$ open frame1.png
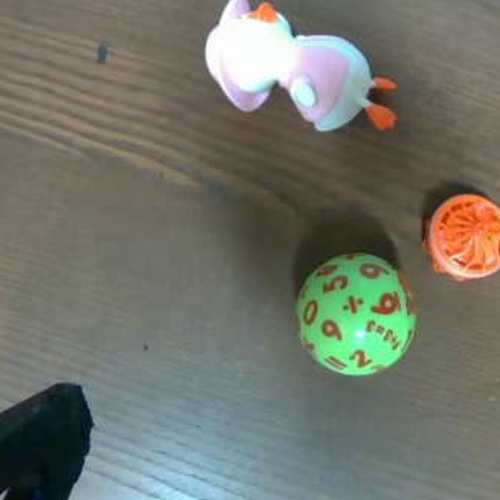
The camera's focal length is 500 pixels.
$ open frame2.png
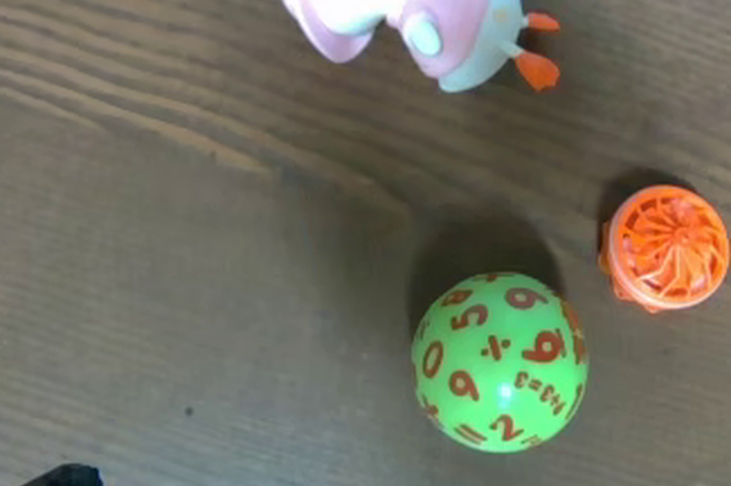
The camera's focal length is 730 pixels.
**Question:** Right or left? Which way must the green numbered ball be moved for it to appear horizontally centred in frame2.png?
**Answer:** left

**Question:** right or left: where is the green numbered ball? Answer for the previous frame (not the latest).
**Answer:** right

